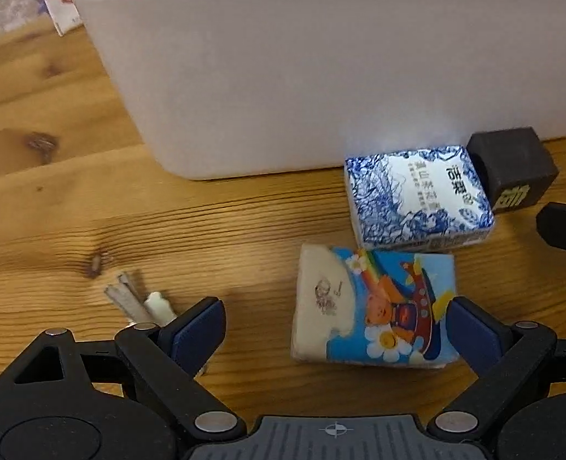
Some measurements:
### Depth of the blue-patterned box at column 418, row 190 from the viewer?
17.4 cm

### How far from pixel column 164, row 377 is pixel column 85, row 265?
13.8 cm

### Where along the depth axis is the cartoon-printed tissue pack at column 377, row 304, counting from the camera?
15.1 cm

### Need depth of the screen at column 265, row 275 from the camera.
screen not visible

### At which pixel can you see the grained wooden table, and how far away, in centimeters?
column 38, row 187, 22.0 cm

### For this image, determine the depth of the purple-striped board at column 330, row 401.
not in frame

### Measure how far pixel column 5, row 336 and the smooth beige plastic bin at column 338, row 67 are from each other.
20.8 cm

